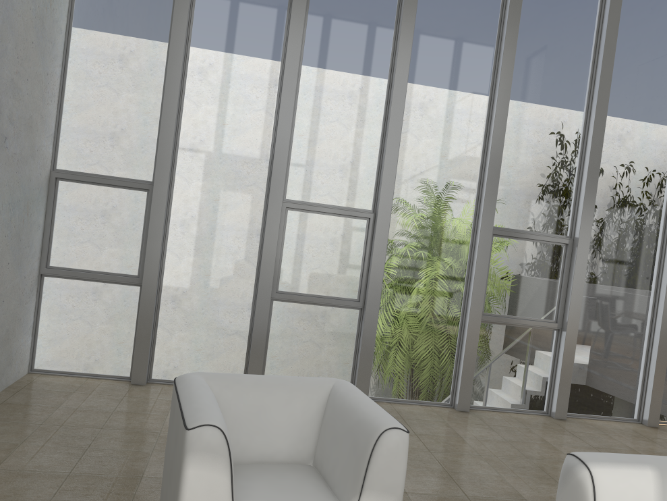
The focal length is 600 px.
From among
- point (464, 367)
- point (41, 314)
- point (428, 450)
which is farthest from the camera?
point (464, 367)

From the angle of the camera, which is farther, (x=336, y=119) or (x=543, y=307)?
(x=543, y=307)

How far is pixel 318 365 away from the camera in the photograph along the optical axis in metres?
5.10

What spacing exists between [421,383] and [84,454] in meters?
2.90

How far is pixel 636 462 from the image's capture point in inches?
82.7

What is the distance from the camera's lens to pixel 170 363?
4921 millimetres

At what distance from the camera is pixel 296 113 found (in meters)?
4.99

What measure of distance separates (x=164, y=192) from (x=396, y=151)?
6.33 ft

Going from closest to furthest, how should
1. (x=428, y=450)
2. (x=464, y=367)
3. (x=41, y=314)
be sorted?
(x=428, y=450) < (x=41, y=314) < (x=464, y=367)

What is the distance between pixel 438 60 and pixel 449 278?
1884 mm

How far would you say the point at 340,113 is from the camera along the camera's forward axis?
505 centimetres

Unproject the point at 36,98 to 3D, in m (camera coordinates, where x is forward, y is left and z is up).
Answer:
(4.21, 2.09, 1.07)

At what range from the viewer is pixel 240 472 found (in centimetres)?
238

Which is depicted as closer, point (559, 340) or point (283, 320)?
point (283, 320)

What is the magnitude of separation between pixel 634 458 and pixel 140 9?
15.0 ft

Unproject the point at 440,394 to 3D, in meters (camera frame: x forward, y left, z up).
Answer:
(5.27, -0.94, -1.27)

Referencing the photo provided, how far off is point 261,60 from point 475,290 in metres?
2.65

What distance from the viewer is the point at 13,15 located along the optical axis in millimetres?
3672

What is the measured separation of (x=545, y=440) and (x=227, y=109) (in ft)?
12.0

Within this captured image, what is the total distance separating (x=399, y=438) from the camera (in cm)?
218

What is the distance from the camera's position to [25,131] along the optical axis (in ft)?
13.4

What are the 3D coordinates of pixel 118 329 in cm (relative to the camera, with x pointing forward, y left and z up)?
(485, 175, -64)

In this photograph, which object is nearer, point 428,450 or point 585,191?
point 428,450
